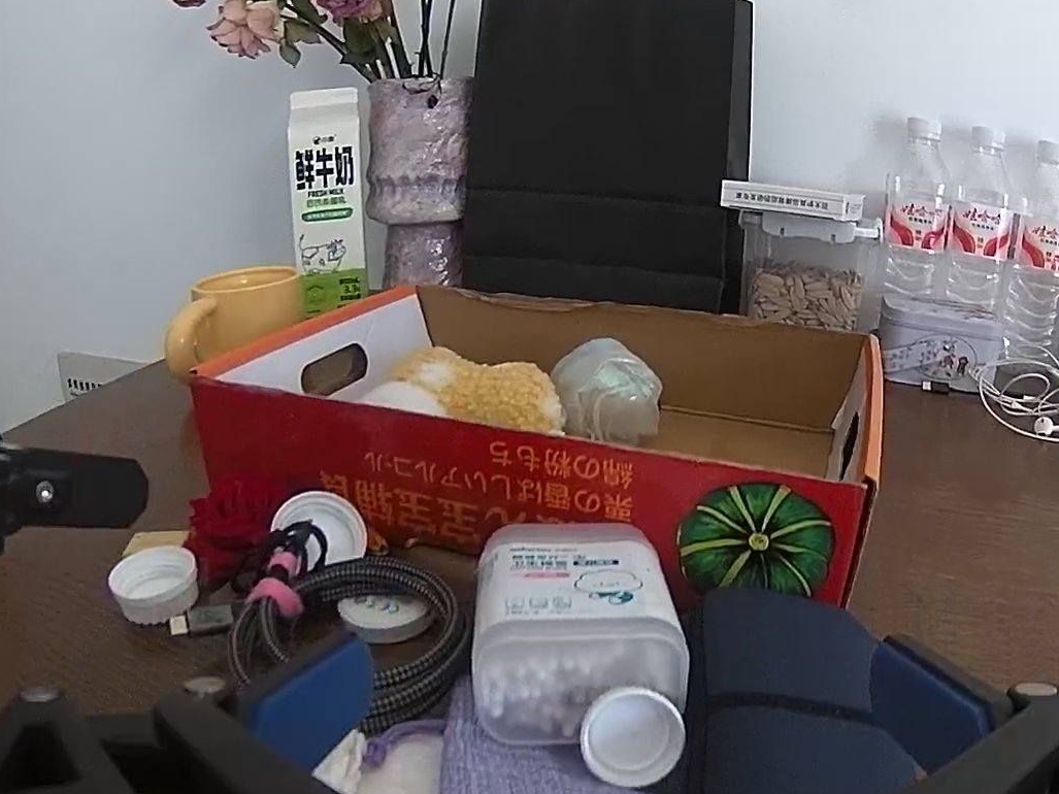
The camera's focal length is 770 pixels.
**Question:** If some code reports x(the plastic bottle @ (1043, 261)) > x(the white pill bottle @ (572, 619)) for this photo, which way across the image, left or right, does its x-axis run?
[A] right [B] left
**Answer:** A

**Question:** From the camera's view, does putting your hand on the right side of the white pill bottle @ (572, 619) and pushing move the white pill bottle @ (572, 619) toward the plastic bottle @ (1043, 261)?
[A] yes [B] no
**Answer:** B

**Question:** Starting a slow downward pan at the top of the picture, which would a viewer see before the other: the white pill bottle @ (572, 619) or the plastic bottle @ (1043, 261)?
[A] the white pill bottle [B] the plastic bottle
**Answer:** B

